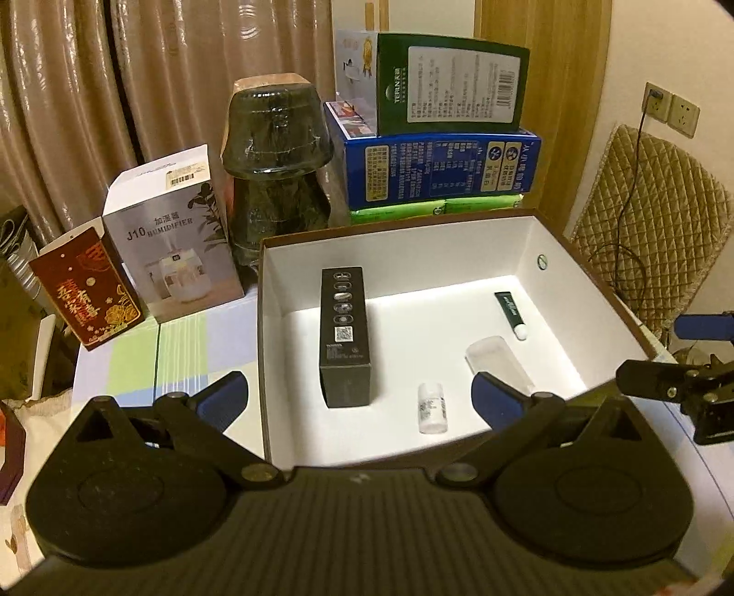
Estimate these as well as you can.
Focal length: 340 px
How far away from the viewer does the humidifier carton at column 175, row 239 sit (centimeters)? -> 34.8 cm.
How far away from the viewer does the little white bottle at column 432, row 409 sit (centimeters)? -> 30.9 cm.
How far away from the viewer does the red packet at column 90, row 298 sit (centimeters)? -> 33.1 cm.
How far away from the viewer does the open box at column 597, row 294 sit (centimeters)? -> 30.6 cm.
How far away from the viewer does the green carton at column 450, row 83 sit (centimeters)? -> 33.3 cm.
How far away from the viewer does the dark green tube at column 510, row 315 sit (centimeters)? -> 41.2 cm.
